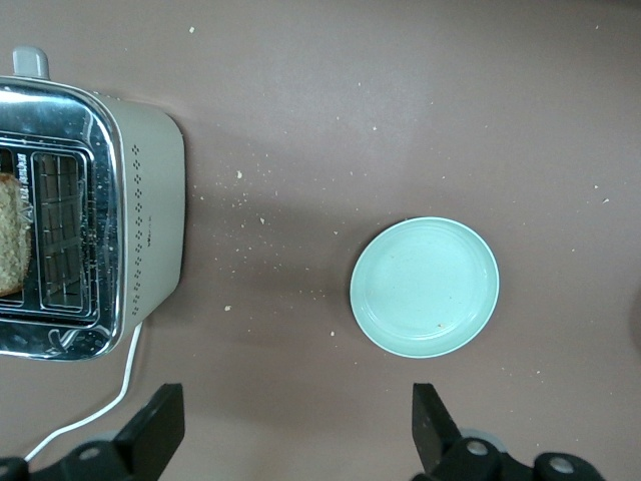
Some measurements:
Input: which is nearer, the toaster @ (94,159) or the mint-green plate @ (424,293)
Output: The toaster, by the look of it.
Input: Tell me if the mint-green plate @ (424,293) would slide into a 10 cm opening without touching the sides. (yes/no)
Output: no
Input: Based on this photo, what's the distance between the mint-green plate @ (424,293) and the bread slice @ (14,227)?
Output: Roughly 46 cm.
